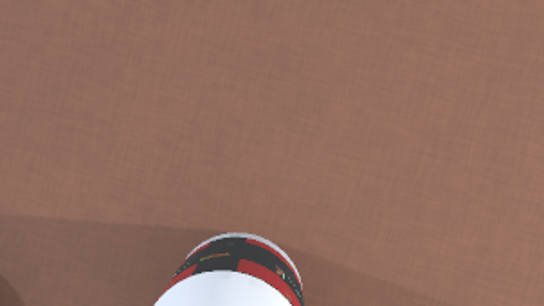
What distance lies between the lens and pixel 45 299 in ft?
1.384

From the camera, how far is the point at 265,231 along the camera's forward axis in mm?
419

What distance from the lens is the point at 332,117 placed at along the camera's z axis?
0.417m

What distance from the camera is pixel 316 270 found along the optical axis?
420 mm

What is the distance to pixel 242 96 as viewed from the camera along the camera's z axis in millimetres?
417

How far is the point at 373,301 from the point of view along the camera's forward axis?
0.420 metres

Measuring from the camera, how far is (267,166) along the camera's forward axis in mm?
418

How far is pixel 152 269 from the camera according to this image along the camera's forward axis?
421 mm
